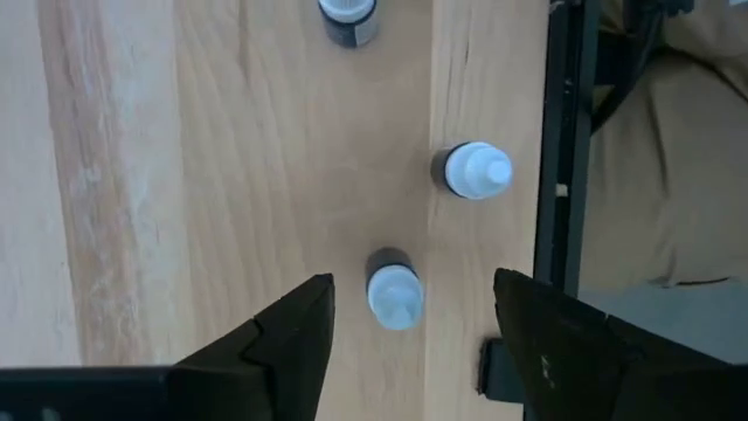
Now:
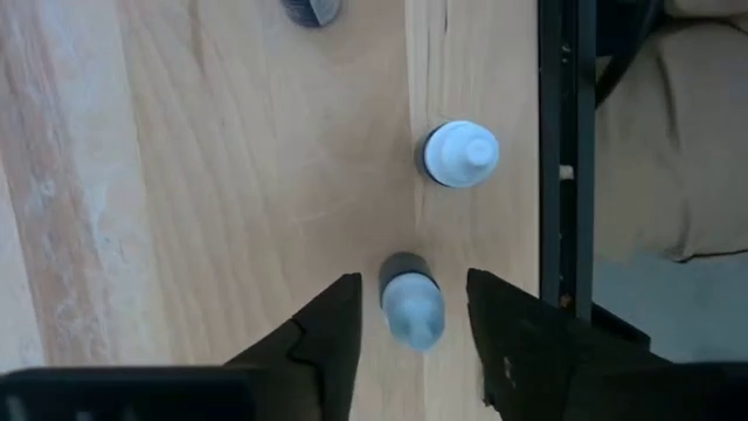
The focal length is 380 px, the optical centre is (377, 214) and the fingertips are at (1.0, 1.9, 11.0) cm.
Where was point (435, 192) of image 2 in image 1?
[447, 201]
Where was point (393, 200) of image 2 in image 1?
[408, 206]
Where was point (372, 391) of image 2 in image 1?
[376, 375]
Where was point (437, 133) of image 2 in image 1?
[458, 151]
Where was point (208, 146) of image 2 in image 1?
[245, 146]
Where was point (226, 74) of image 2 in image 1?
[267, 81]
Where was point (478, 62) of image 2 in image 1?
[492, 90]
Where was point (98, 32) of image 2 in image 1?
[154, 35]
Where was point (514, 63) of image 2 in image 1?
[523, 95]
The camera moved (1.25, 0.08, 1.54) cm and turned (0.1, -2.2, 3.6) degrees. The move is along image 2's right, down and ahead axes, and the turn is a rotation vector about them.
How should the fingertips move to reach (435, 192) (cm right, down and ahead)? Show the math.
In image 1: (447, 201)
Lens distortion: small
With the camera's turn undone = (447, 201) rotated by (-0.1, 2.2, -3.6) degrees = (461, 197)
Shift in x = 461 - 435 = 26 px
Pixels from centre = 461 - 377 = 84 px
Depth = (focal length * move right - pixels from centre * move ahead) / shift = (380 * 1.25 - 84 * 1.54) / 26 = (475 - 129.36) / 26 = 345.64 / 26 = 13.3 cm
Right of the camera = (x - centre x) * depth / focal length = (435 - 377) * 13.3 / 380 = 2.0 cm
Down from the camera = (y - centre y) * depth / focal length = (192 - 214) * 13.3 / 380 = -0.8 cm
From the fingertips = (right, down, depth) - fingertips = (2.0, -0.8, 13.3) - (1.0, 1.9, 11.0) = (1.0, -2.7, 2.3) cm
Between the fingers? no
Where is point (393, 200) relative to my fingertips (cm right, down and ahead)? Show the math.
In image 1: (408, 206)
Lens distortion: small
With the camera's turn undone = (408, 206) rotated by (-0.1, 2.2, -3.6) degrees = (422, 204)
Shift in x = 422 - 393 = 29 px
Pixels from centre = 422 - 377 = 45 px
Depth = (focal length * move right - pixels from centre * move ahead) / shift = (380 * 1.25 - 45 * 1.54) / 29 = (475 - 69.3) / 29 = 405.7 / 29 = 14.0 cm
Right of the camera = (x - centre x) * depth / focal length = (393 - 377) * 14.0 / 380 = 0.6 cm
Down from the camera = (y - centre y) * depth / focal length = (200 - 214) * 14.0 / 380 = -0.5 cm
From the fingertips = (right, down, depth) - fingertips = (0.6, -0.5, 14.0) - (1.0, 1.9, 11.0) = (-0.4, -2.4, 3.0) cm
Between the fingers? no
